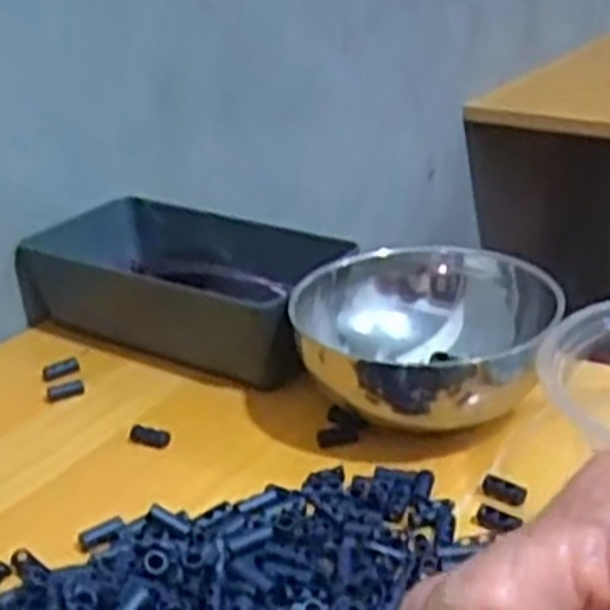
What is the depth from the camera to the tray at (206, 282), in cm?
55.8
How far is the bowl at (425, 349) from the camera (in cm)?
47.1
